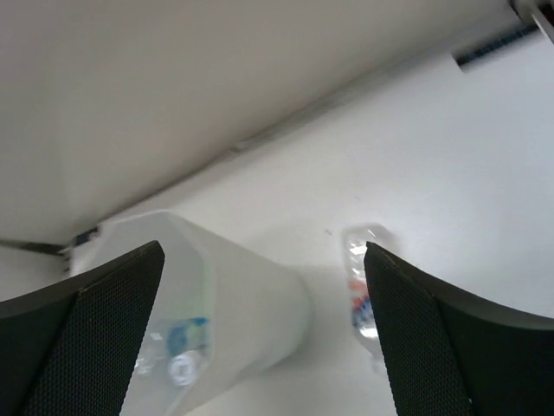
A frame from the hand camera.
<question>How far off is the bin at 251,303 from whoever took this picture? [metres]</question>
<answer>About 0.357 m from the camera.</answer>
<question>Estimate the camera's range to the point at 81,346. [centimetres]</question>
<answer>I'd say 9.0 cm.</answer>
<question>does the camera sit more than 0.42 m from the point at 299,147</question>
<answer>yep</answer>
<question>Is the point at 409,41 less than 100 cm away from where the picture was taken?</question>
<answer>yep</answer>
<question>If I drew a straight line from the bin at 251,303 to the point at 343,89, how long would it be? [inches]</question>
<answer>I'd say 17.5 in.</answer>
